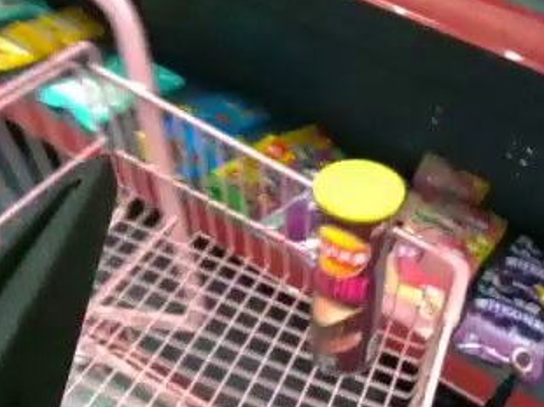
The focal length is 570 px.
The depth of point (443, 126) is 0.848 metres.
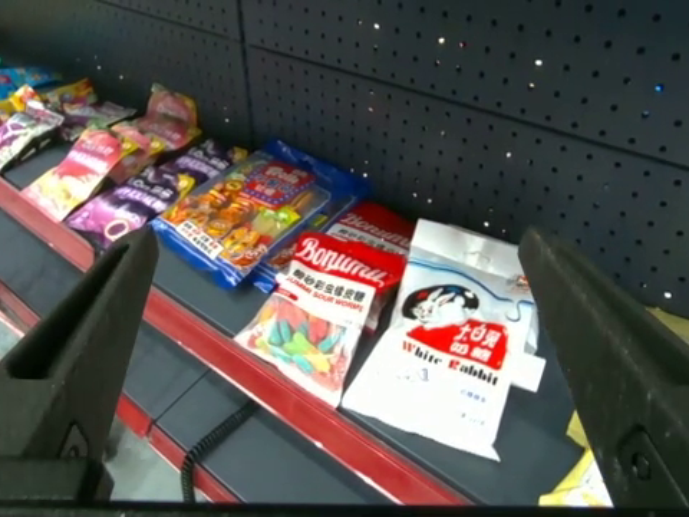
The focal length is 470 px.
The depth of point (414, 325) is 0.457 metres.
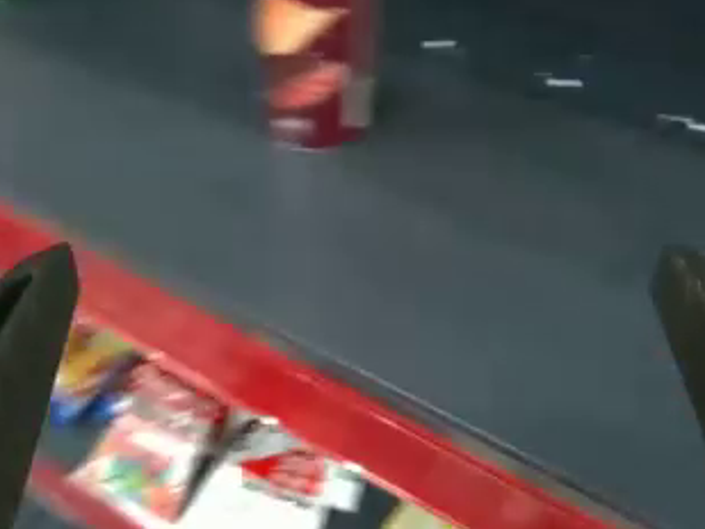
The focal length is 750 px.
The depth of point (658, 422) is 0.352 metres.
